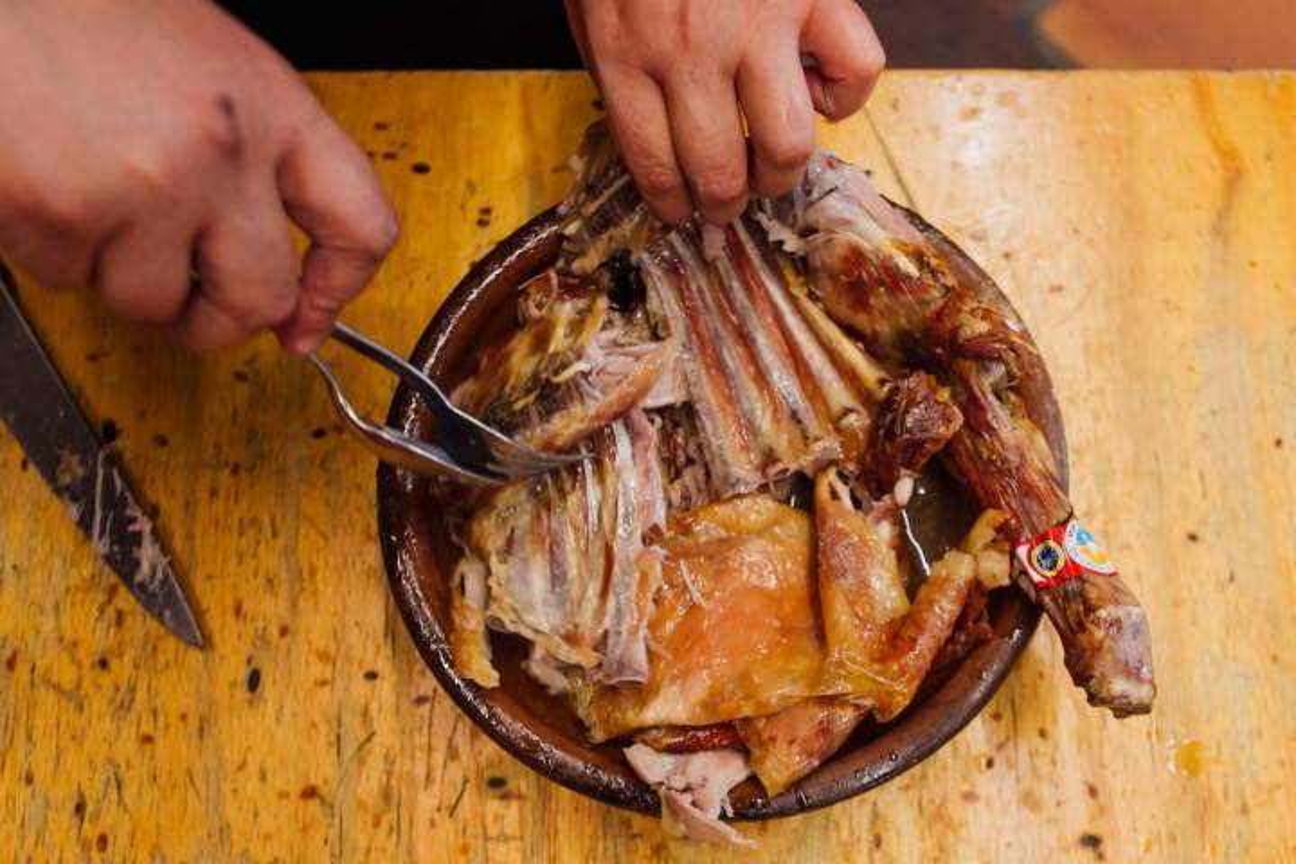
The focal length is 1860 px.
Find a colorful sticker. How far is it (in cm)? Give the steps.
Pixel: (1062, 555)
Edges: (1017, 557), (1106, 553)
Apparent size = √((1106 - 1017)² + (557 - 553)²) = 89 px
Real size ≈ 3.4 cm
Distance = focal length × real size / apparent size = 1860 × 3.4 / 89 = 71.1 cm
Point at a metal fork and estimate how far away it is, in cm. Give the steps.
Pixel: (449, 420)
Edges: (308, 359), (575, 463)
Apparent size = √((575 - 308)² + (463 - 359)²) = 287 px
Real size ≈ 10.9 cm
Distance = focal length × real size / apparent size = 1860 × 10.9 / 287 = 70.6 cm
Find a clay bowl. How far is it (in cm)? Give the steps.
Pixel: (546, 713)
Edges: (378, 470), (935, 746)
Apparent size = √((935 - 378)² + (746 - 470)²) = 622 px
Real size ≈ 23.8 cm
Distance = focal length × real size / apparent size = 1860 × 23.8 / 622 = 71.2 cm
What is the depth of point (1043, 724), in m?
0.793
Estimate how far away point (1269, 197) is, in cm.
88.0
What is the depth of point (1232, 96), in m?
0.895
